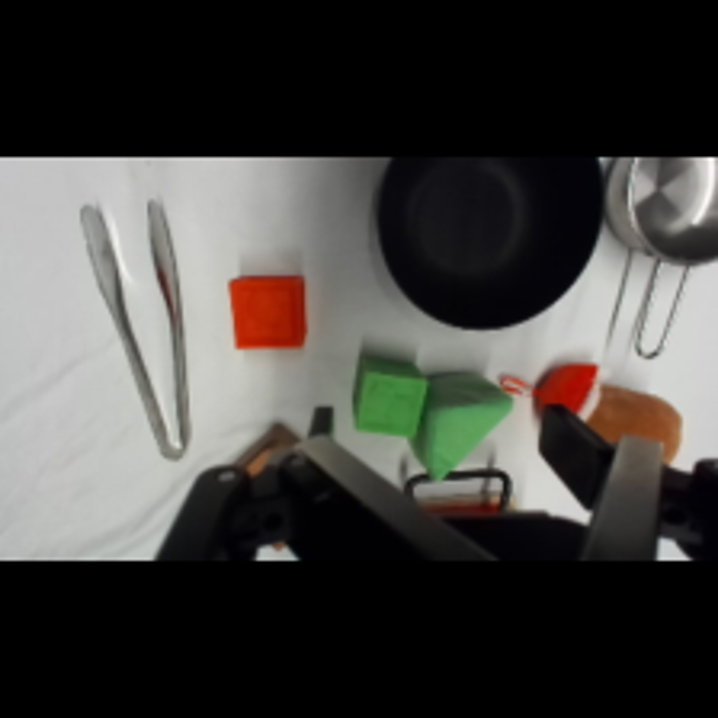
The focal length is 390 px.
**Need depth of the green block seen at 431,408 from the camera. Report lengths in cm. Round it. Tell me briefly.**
That's 34 cm.

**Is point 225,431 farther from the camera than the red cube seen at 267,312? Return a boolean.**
true

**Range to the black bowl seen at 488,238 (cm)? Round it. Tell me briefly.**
Looks like 36 cm.

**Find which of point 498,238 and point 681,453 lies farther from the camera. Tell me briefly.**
Point 681,453 is further.

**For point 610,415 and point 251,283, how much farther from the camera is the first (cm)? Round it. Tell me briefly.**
6 cm, approximately.

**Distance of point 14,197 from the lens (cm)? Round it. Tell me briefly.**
Its depth is about 32 cm.

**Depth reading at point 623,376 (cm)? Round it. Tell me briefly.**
It's about 41 cm away.

